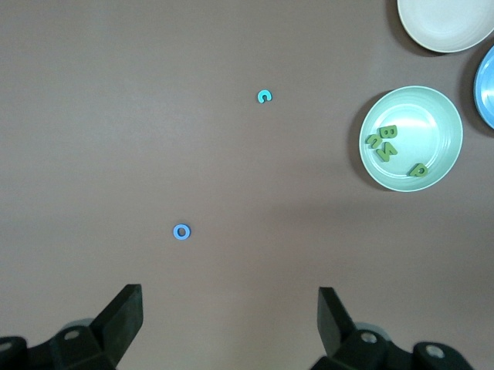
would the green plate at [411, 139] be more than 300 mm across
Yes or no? no
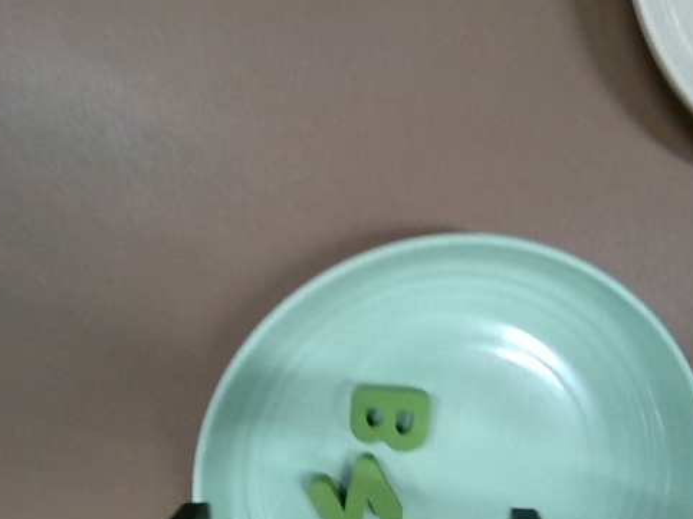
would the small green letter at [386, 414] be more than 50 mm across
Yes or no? no
